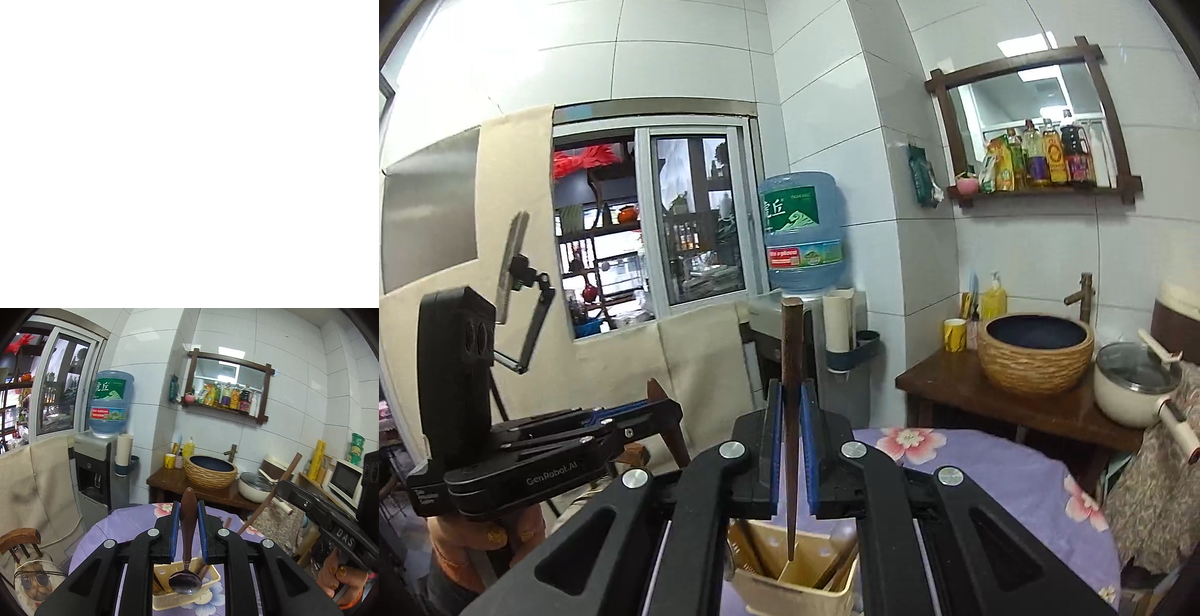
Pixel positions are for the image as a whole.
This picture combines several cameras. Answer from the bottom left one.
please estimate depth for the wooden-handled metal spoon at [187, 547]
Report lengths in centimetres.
about 12.3 centimetres

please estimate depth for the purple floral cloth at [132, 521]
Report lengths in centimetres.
about 52.3 centimetres

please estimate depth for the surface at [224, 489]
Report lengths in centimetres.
about 100.4 centimetres

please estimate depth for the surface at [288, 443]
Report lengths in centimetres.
about 111.4 centimetres

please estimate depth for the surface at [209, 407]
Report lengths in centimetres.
about 109.0 centimetres

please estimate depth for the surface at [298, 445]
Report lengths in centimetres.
about 109.2 centimetres

